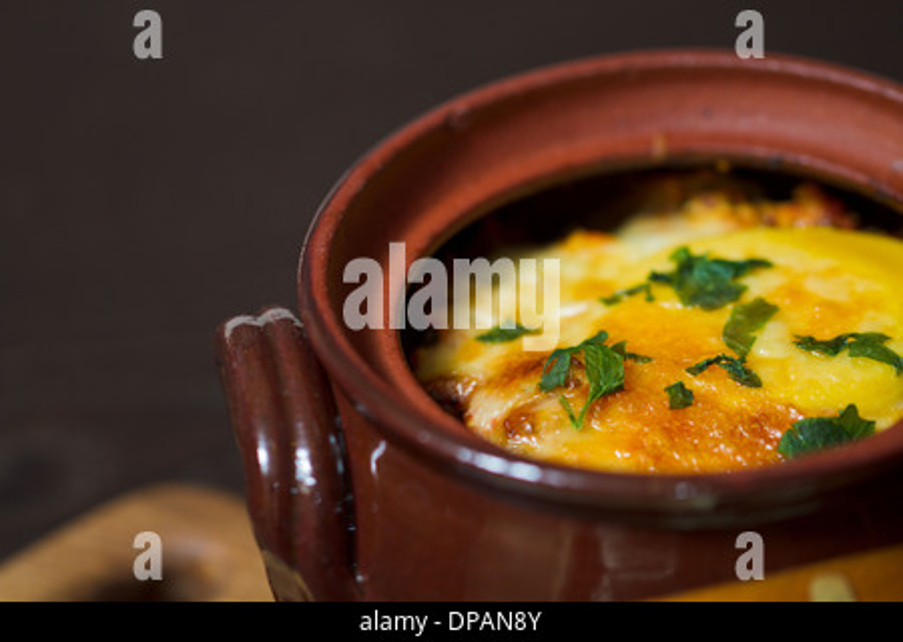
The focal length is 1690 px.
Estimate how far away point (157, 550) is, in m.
0.320
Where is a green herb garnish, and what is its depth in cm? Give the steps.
Position in the image: (707, 277)
Endpoints: (649, 279), (771, 263)
Span in pixels = sqrt((771 - 649)**2 + (279 - 263)**2) = 123 px
Real span ~ 2.0 cm
Distance = focal length * real span / span in pixels = 1690 * 2.0 / 123 = 27.5 cm
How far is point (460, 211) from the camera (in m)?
0.290
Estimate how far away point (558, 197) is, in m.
0.302
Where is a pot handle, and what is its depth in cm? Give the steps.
Position in the image: (289, 456)
Endpoints: (257, 315), (324, 600)
Span in pixels = sqrt((324 - 257)**2 + (600 - 315)**2) = 293 px
Real span ~ 4.2 cm
Distance = focal length * real span / span in pixels = 1690 * 4.2 / 293 = 24.2 cm
